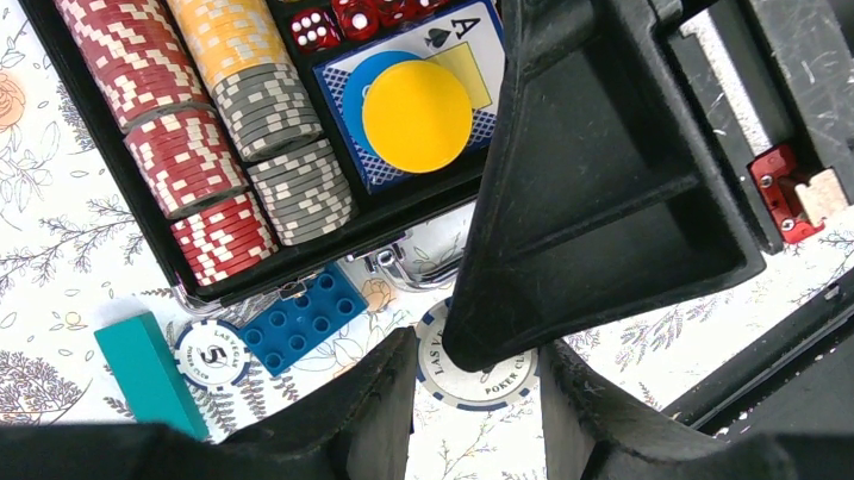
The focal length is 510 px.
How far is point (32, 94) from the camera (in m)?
0.257
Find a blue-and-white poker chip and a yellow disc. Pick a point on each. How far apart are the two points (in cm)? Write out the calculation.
Blue-and-white poker chip: at (212, 351), depth ≈ 27.6 cm
Yellow disc: at (416, 108), depth ≈ 23.2 cm
Difference across the image ≈ 16.5 cm
Depth difference = 27.6 - 23.2 = 4.4 cm
Distance = sqrt(difference across the image^2 + depth difference^2) = sqrt(16.5^2 + 4.4^2) = 17.1 cm
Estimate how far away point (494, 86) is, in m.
0.245
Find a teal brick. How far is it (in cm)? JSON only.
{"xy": [132, 341], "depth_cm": 26.2}
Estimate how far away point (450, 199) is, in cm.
24.2
